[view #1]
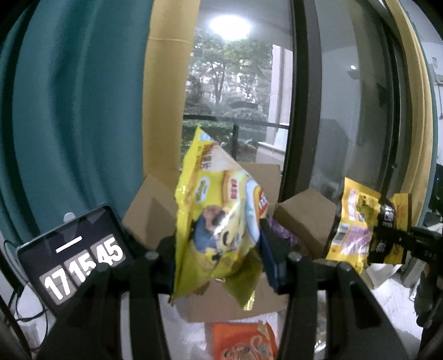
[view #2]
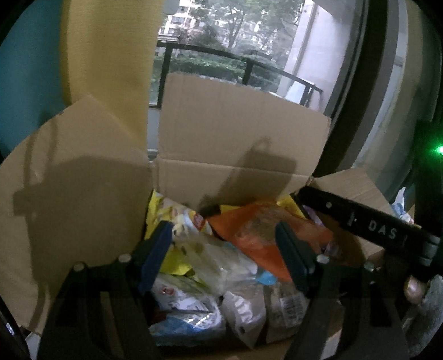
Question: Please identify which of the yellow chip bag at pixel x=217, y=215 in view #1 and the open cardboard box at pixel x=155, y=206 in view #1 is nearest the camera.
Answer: the yellow chip bag

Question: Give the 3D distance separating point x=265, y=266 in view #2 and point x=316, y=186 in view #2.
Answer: 19.9 cm

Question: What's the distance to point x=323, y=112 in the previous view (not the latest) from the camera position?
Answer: 43.2 cm

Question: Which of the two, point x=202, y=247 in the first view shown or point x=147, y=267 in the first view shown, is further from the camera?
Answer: point x=202, y=247 in the first view shown

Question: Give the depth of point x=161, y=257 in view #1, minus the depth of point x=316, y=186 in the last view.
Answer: -19.5 cm

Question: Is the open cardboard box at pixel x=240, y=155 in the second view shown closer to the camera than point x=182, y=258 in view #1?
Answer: no

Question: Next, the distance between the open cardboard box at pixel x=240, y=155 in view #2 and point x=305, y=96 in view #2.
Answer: 194.8 cm

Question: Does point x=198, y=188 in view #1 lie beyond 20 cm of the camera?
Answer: no

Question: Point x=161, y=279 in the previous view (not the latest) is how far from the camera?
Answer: 6.6 cm

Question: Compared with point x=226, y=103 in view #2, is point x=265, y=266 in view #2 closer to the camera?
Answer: yes

